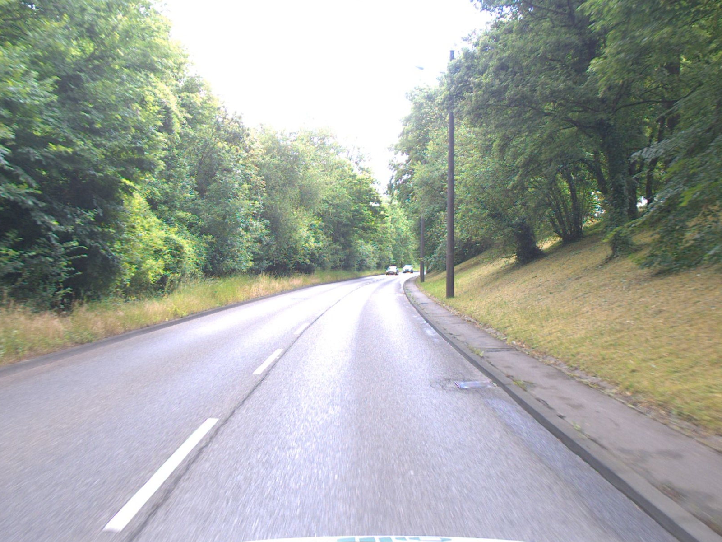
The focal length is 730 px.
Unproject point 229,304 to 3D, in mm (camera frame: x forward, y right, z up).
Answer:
(25875, -4684, -1122)

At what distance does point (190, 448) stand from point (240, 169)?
24.3 meters

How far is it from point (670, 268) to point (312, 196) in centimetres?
3304

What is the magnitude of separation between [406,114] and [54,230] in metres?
56.8

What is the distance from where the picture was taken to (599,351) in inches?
424

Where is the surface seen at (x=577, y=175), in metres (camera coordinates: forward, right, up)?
(29.24, 8.70, 3.63)

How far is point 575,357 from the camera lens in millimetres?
10896

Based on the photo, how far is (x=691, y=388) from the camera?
299 inches

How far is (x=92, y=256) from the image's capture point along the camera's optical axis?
1621 cm

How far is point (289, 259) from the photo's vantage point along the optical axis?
4967 centimetres

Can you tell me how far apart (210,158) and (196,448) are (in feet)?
86.6

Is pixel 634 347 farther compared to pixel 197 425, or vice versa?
pixel 634 347

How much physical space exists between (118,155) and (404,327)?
7.85 meters

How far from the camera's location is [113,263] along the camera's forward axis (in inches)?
661

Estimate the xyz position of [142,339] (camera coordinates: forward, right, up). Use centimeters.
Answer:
(1478, -443, -134)

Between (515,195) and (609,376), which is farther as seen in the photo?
(515,195)

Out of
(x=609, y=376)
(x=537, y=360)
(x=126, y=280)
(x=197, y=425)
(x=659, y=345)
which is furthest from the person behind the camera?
(x=126, y=280)

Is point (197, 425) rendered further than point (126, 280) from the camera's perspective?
No

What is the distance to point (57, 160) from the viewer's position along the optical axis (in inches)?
491

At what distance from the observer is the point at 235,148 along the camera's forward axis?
29.7m

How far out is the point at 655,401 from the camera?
25.0 ft

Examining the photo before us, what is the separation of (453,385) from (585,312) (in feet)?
17.7

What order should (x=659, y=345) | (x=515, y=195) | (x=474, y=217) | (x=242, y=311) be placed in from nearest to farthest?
(x=659, y=345)
(x=242, y=311)
(x=474, y=217)
(x=515, y=195)
